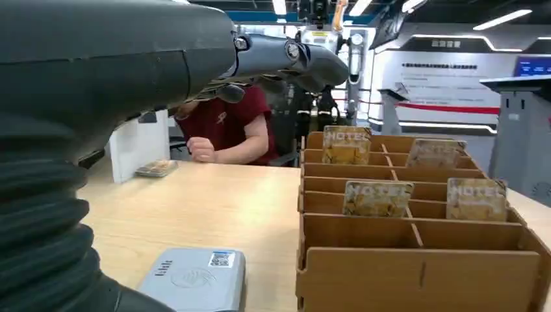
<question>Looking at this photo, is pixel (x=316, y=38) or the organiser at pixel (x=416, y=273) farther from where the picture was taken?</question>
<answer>pixel (x=316, y=38)</answer>
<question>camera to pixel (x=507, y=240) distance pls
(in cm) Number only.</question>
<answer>25</answer>
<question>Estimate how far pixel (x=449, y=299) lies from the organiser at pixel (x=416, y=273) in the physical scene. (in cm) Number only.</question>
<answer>4</answer>
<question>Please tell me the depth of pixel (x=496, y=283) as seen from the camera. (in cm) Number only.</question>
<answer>23</answer>
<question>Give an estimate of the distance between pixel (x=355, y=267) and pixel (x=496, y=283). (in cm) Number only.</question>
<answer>12</answer>
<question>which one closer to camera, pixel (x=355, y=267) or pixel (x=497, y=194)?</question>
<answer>pixel (x=355, y=267)</answer>
